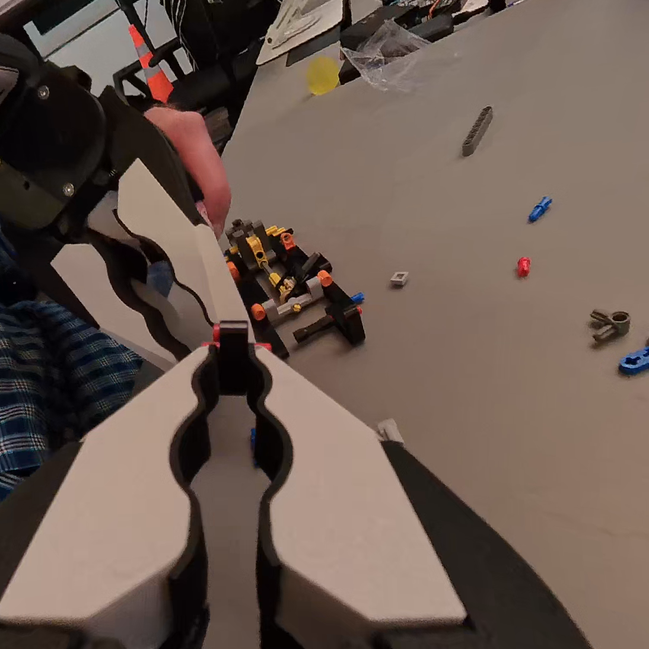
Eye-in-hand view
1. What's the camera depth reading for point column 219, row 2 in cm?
~170.2cm
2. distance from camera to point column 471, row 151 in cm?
~40.1cm
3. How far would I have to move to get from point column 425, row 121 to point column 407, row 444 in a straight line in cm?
~34.3cm
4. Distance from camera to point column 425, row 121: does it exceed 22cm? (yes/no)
yes
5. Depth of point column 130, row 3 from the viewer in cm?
~335.1cm
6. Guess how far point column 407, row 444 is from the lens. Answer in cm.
~22.3cm
